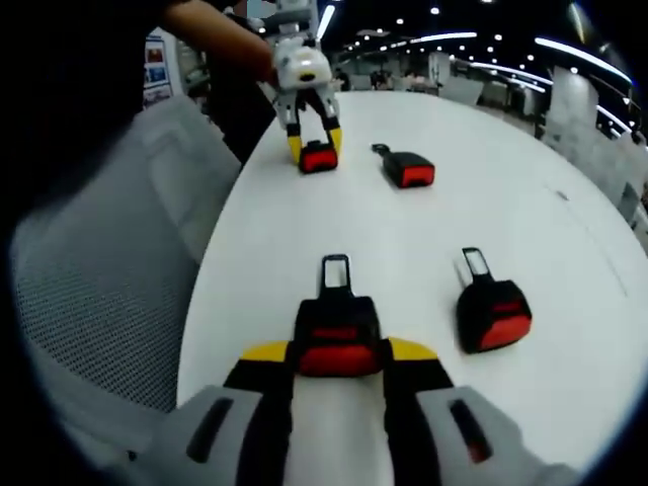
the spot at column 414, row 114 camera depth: 0.584 m
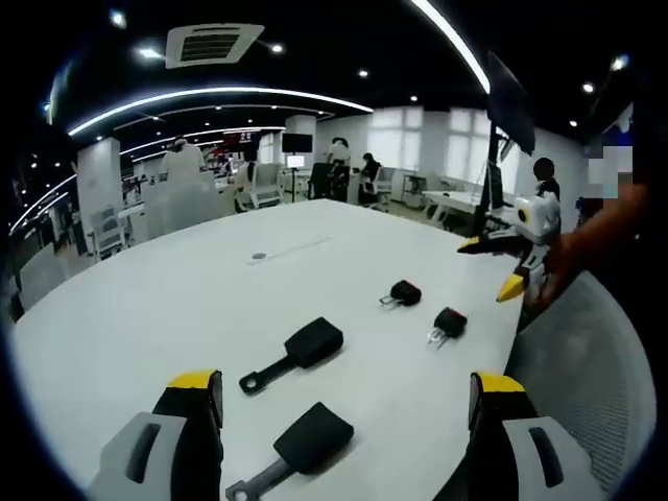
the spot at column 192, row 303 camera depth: 0.356 m
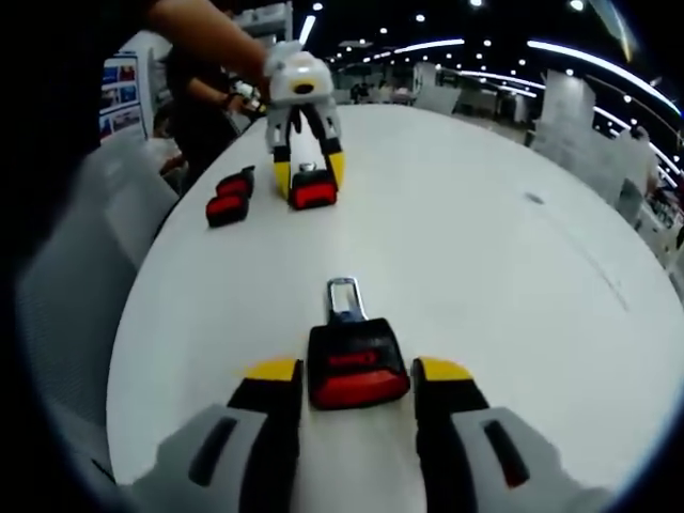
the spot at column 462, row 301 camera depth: 0.157 m
